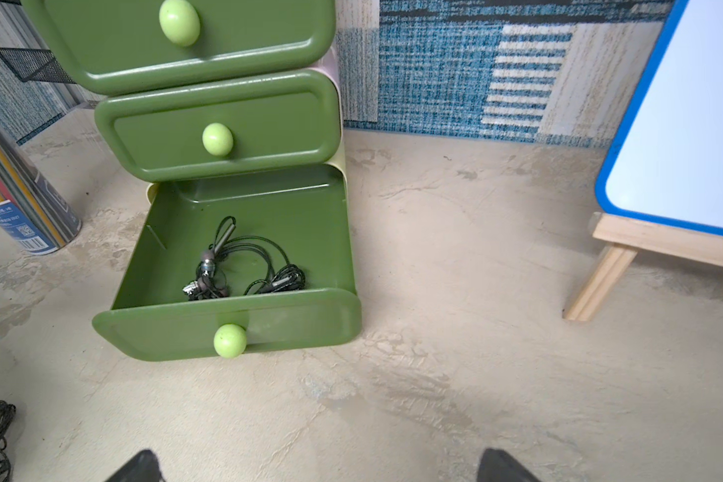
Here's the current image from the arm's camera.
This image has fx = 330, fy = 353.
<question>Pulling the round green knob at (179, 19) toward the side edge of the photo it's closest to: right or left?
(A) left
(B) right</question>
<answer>A</answer>
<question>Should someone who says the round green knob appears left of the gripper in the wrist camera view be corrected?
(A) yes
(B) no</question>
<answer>B</answer>
